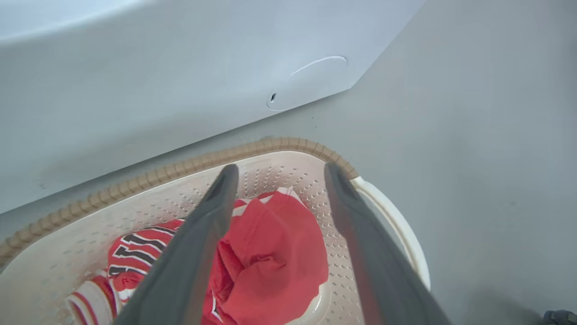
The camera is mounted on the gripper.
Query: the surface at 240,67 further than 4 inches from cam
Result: Yes
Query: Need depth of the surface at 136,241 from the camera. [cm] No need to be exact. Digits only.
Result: 21
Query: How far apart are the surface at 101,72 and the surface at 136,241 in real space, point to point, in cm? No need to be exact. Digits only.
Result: 16
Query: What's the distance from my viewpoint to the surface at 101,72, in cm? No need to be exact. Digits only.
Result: 15
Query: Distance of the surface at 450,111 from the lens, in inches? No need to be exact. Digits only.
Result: 16
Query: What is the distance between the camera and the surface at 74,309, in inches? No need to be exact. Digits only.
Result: 7
